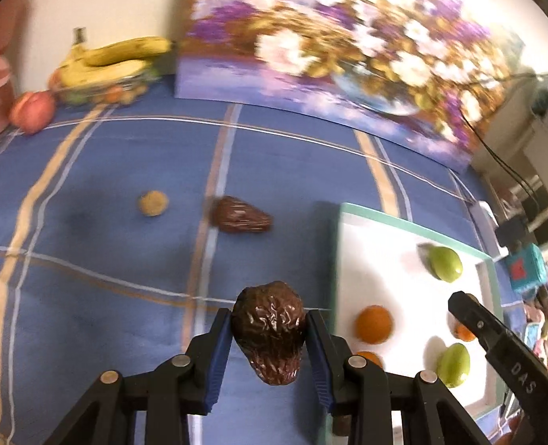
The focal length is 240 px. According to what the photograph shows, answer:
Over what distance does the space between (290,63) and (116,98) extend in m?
0.270

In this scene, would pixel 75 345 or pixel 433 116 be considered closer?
pixel 75 345

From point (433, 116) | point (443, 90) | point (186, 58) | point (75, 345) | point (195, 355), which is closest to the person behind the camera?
point (195, 355)

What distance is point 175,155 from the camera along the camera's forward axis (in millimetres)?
256

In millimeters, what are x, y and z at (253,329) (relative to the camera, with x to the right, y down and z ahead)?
(-9, 45, 94)

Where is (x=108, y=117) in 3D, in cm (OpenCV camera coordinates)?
(-24.2, -16.5, 27.7)

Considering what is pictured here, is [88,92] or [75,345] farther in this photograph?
[88,92]

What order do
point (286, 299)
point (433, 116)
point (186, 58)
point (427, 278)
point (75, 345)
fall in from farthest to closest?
point (433, 116)
point (186, 58)
point (427, 278)
point (75, 345)
point (286, 299)

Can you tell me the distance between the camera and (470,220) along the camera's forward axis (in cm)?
34.9

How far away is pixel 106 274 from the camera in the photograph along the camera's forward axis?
0.172 meters

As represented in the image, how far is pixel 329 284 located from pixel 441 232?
21.5 centimetres

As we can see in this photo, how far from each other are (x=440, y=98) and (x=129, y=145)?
49.1 centimetres

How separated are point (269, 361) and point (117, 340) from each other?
13.5 centimetres

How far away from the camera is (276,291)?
0.103 meters

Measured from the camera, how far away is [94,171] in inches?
8.76

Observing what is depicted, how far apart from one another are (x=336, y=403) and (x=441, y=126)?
48.7cm

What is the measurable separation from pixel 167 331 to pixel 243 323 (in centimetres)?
10.6

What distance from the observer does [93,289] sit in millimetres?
162

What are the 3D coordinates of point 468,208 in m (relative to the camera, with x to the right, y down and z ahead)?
(0.384, -0.041, 0.368)

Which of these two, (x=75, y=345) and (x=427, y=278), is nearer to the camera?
(x=75, y=345)

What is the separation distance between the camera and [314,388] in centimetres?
16.3

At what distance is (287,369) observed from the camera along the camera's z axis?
0.099 m

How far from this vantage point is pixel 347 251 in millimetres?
238
